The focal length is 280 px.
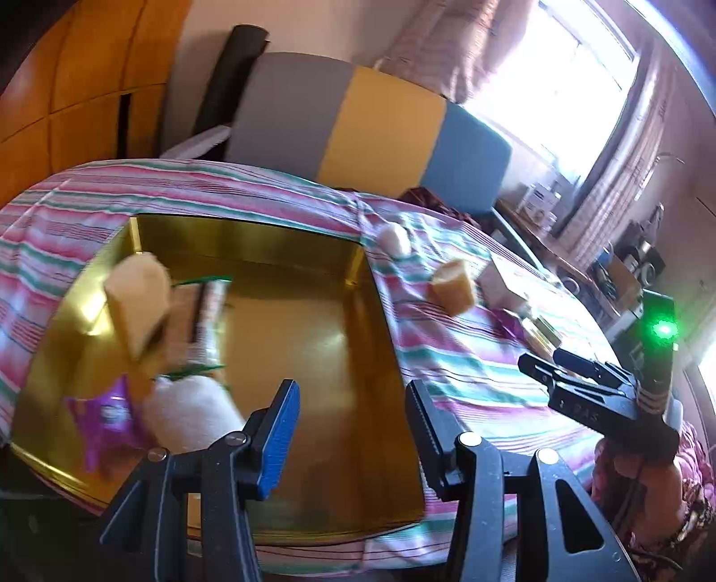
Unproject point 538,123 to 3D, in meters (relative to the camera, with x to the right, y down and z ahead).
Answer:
(1.074, -1.090, 1.024)

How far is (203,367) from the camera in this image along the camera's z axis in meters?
0.175

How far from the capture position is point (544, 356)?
0.372 metres

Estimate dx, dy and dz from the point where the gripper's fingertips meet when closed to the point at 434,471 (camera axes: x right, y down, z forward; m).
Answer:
(0.025, 0.013, -0.059)

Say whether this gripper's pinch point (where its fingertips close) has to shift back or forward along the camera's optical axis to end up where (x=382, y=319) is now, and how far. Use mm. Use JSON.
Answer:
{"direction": "forward", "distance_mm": 96}

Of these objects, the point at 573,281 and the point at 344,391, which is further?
the point at 573,281

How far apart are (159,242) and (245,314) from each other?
0.479ft

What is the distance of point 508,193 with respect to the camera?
1.284m

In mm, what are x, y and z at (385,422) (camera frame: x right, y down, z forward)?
(26, 84, 200)

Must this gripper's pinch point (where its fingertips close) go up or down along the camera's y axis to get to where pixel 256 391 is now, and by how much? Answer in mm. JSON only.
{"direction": "down", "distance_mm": 27}

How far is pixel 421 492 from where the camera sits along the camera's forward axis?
13.5 centimetres

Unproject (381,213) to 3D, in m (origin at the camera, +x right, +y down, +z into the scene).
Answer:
(0.063, -0.209, 0.549)

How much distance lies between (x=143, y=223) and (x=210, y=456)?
0.959ft

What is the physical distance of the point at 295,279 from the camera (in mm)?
303

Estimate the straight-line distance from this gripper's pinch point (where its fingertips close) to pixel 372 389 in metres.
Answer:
0.104

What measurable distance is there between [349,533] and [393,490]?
45 mm

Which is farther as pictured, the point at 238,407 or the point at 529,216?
the point at 529,216

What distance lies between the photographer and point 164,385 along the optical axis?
0.135 m

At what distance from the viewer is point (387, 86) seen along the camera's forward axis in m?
0.750

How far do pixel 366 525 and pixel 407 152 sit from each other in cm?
107.2

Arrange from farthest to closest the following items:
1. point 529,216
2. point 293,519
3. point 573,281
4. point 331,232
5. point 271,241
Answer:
point 529,216
point 573,281
point 331,232
point 271,241
point 293,519

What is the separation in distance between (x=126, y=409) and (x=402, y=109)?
1108 mm

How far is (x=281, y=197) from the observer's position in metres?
0.430

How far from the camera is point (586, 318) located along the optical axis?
2.150ft

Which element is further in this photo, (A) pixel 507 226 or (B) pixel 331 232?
(A) pixel 507 226

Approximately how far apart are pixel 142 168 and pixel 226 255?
38.2cm

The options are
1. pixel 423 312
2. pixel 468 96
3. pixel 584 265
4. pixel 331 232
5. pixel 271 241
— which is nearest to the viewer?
pixel 271 241
